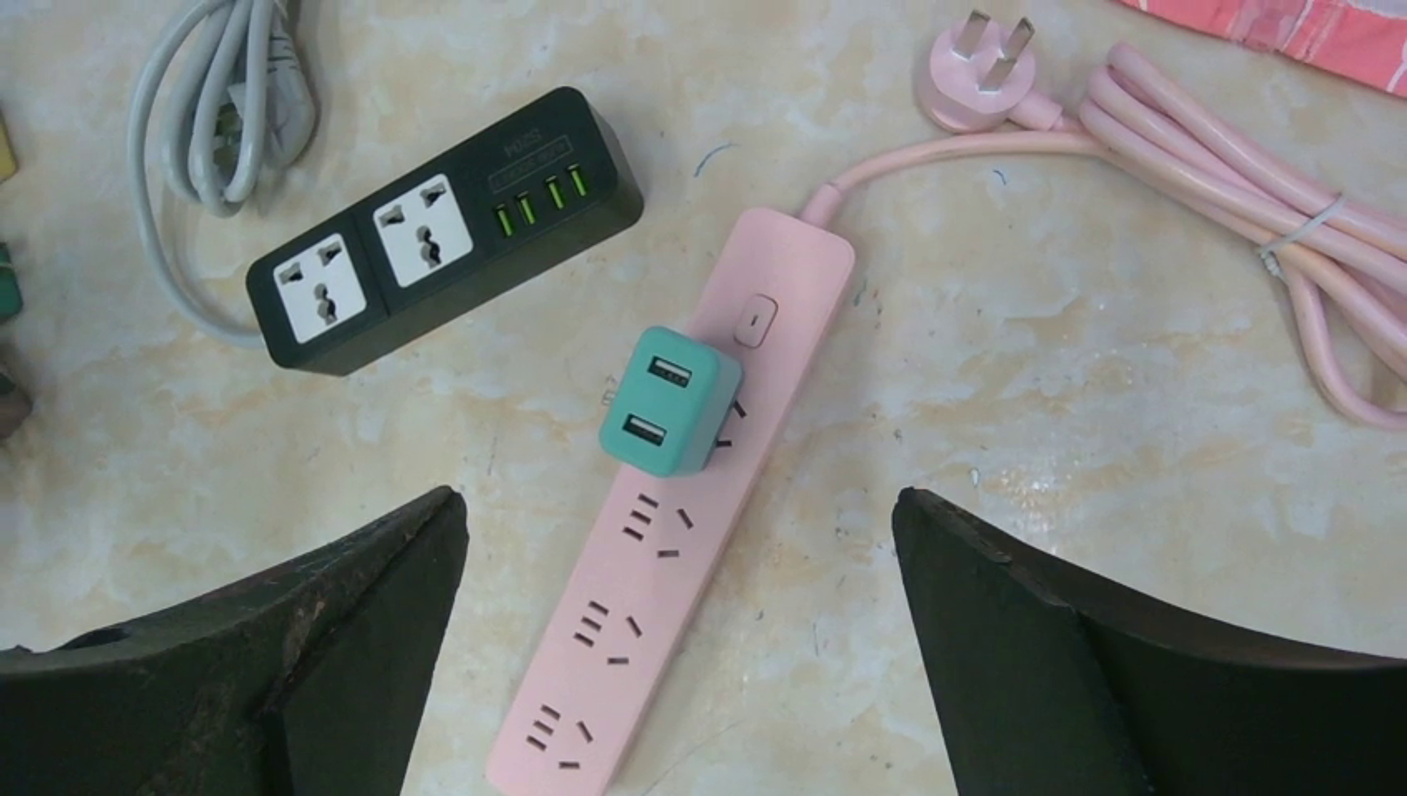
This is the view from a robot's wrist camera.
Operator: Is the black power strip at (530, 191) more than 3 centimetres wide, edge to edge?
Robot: yes
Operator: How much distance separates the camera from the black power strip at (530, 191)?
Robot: 26 centimetres
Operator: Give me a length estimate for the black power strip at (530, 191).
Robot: 16 centimetres
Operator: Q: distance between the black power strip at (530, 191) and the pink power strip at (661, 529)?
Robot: 13 centimetres
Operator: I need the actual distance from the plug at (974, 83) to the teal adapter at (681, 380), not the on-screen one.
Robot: 15 centimetres
